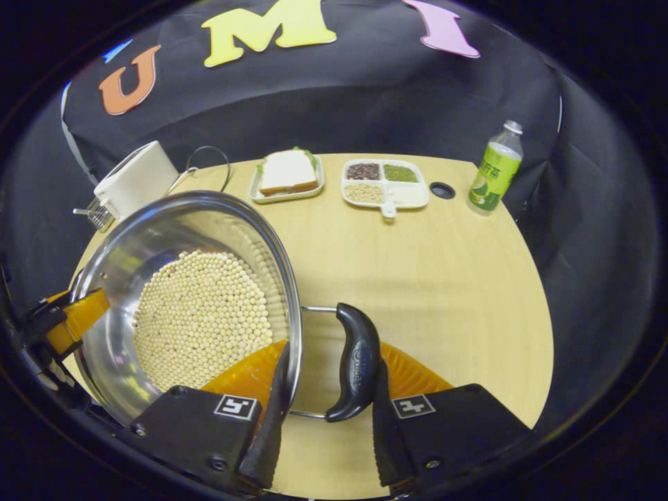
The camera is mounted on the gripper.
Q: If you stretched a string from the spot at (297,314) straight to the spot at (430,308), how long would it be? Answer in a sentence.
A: That's roughly 21.2 cm.
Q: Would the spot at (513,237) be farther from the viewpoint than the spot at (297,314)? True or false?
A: true
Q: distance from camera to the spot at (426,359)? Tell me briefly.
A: Maybe 22.2 cm.
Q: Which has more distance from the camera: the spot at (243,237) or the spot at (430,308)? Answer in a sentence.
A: That would be the spot at (430,308).
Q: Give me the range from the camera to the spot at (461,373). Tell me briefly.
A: 20.2 cm or so.
